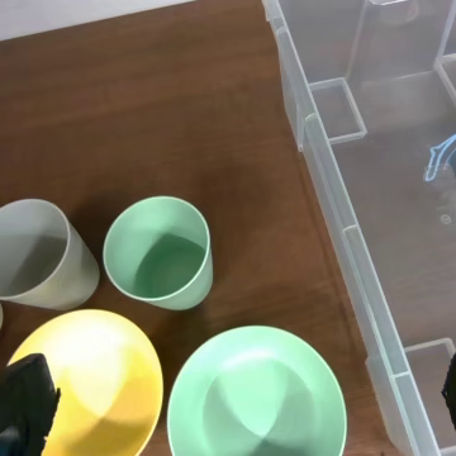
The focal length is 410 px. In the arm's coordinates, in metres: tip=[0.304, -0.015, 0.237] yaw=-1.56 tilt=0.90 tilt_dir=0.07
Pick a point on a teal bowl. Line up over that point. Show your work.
Teal bowl: pixel (257, 405)
Spot straight below the gripper: (274, 407)
Offset right in the image ≈ -0.012 m
Offset up in the image ≈ 0.000 m
Image right, in the arm's axes = (cos(yaw), sin(yaw)) = (cos(-1.56), sin(-1.56)) = (0.011, -1.000)
Image up, in the arm's axes = (-sin(yaw), cos(yaw)) = (1.000, 0.011)
Move = offset right · image right + offset up · image up = -0.012 · (0.011, -1.000) + 0.000 · (1.000, 0.011) = (0.000, 0.012) m
Goal = tip + move = (0.304, -0.015) + (0.000, 0.012) = (0.304, -0.003) m
Distance to move = √(0.000² + 0.012²) = 0.012 m
Lined up already (within 0.02 m)? 0.012 < 0.02, so yes
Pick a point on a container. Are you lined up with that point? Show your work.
Container: pixel (426, 80)
Spot straight below the gripper: (274, 407)
Offset right in the image ≈ 0.166 m
Offset up in the image ≈ 0.321 m
Image right, in the arm's axes = (cos(yaw), sin(yaw)) = (cos(-1.56), sin(-1.56)) = (0.011, -1.000)
Image up, in the arm's axes = (-sin(yaw), cos(yaw)) = (1.000, 0.011)
Move = offset right · image right + offset up · image up = 0.166 · (0.011, -1.000) + 0.321 · (1.000, 0.011) = (0.323, -0.162) m
Goal = tip + move = (0.304, -0.015) + (0.323, -0.162) = (0.627, -0.177) m
Distance to move = √(0.323² + (-0.162)²) = 0.361 m
Lined up (within 0.02 m)? 0.361 ≥ 0.02, so no
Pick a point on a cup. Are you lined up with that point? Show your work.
Cup: pixel (158, 266)
Spot straight below the gripper: (274, 407)
Offset right in the image ≈ -0.101 m
Offset up in the image ≈ 0.113 m
Image right, in the arm's axes = (cos(yaw), sin(yaw)) = (cos(-1.56), sin(-1.56)) = (0.011, -1.000)
Image up, in the arm's axes = (-sin(yaw), cos(yaw)) = (1.000, 0.011)
Move = offset right · image right + offset up · image up = -0.101 · (0.011, -1.000) + 0.113 · (1.000, 0.011) = (0.112, 0.102) m
Goal = tip + move = (0.304, -0.015) + (0.112, 0.102) = (0.416, 0.087) m
Distance to move = √(0.112² + 0.102²) = 0.151 m
Lined up (within 0.02 m)? 0.151 ≥ 0.02, so no
